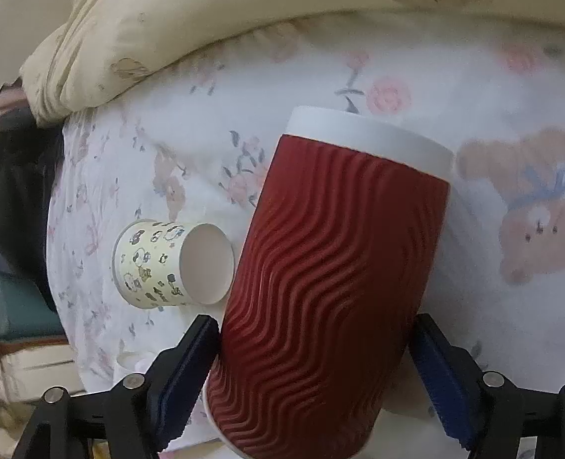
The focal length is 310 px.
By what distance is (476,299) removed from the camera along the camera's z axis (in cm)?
10.3

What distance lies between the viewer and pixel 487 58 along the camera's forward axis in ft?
0.307

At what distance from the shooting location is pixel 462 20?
98mm

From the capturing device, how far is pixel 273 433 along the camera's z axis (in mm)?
87

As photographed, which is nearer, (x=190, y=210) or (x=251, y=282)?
(x=251, y=282)

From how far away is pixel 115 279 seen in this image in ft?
0.655

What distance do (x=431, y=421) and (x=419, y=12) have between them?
0.656 ft

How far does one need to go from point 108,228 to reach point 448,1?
0.405 meters

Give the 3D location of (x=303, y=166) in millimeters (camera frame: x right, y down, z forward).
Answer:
(6, -17, 84)

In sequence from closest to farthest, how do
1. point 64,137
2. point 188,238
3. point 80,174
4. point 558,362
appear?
point 558,362 < point 188,238 < point 80,174 < point 64,137

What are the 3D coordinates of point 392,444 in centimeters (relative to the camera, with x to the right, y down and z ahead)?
(5.6, 11.5, 12.7)

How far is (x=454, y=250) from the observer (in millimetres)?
110

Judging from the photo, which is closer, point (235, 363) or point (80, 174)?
point (235, 363)

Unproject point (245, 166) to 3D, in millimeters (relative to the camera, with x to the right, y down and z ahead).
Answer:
(-22, -38, 181)

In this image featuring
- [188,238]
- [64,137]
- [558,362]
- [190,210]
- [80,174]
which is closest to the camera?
[558,362]

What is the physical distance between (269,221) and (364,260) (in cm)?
3.0

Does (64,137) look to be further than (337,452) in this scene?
Yes

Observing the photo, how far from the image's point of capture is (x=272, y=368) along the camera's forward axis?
8.7 cm

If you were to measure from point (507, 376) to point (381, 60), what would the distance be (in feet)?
0.506

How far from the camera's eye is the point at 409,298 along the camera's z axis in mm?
87

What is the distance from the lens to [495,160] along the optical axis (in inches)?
3.81

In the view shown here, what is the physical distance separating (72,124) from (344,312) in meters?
0.775

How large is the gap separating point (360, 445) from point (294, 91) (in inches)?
6.87
